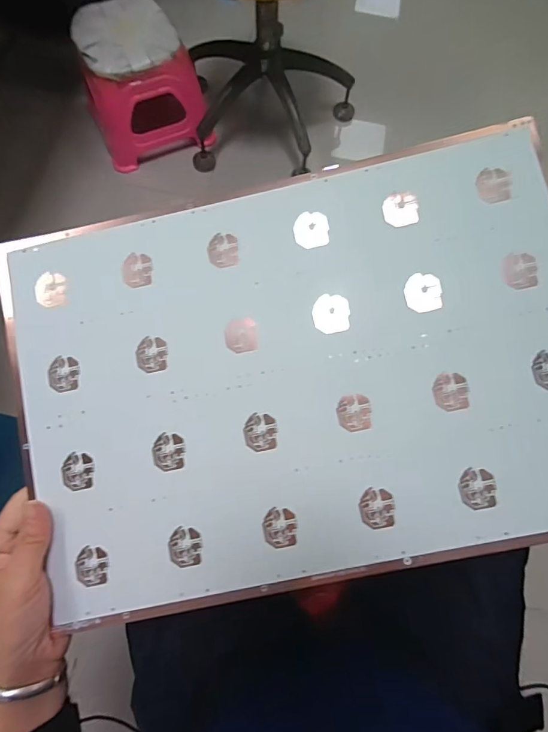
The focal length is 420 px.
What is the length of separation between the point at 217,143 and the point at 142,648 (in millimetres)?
1064

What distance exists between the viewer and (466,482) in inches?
11.41

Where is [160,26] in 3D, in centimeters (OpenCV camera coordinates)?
(-24.6, -73.7, 90.6)

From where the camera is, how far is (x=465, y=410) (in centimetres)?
29.6

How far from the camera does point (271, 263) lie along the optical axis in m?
0.32

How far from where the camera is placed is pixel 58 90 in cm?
108.0

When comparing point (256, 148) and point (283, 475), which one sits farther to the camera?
point (256, 148)

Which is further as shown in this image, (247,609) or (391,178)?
(247,609)

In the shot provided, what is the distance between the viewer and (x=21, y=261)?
332 millimetres

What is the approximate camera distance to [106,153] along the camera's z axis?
42.07 inches

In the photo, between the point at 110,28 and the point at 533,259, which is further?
the point at 110,28

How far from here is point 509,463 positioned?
0.29 metres

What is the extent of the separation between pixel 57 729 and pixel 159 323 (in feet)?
0.96

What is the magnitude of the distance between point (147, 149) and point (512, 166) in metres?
0.95

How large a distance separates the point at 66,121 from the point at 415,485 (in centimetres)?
121.7

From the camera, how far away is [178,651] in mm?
396

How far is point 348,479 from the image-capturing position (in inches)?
11.81

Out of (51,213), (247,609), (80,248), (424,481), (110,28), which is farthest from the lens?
(51,213)

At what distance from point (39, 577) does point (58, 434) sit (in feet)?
0.32

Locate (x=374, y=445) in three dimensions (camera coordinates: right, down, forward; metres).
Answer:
(0.072, 0.056, 0.301)

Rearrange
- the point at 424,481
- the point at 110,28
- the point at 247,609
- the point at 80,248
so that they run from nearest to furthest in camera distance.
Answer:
the point at 424,481 < the point at 80,248 < the point at 247,609 < the point at 110,28

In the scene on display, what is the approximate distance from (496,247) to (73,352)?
0.33 metres

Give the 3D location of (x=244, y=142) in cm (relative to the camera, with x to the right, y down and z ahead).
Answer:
(-7.7, -57.2, 107.4)
